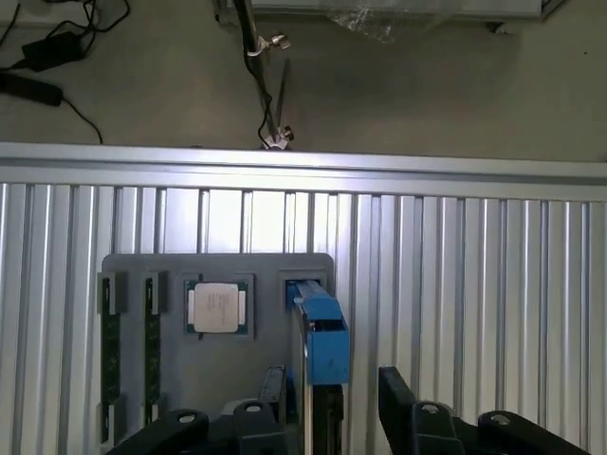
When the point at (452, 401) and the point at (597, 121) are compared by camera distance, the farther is the point at (597, 121).
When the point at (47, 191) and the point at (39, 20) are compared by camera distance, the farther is the point at (39, 20).
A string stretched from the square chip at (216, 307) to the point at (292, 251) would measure 0.082 m.
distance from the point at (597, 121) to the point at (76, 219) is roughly 1.557 m
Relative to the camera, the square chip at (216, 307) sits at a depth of 0.314 m.
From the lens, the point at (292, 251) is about 0.340 m away.
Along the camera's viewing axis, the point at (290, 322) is 0.329 m out.
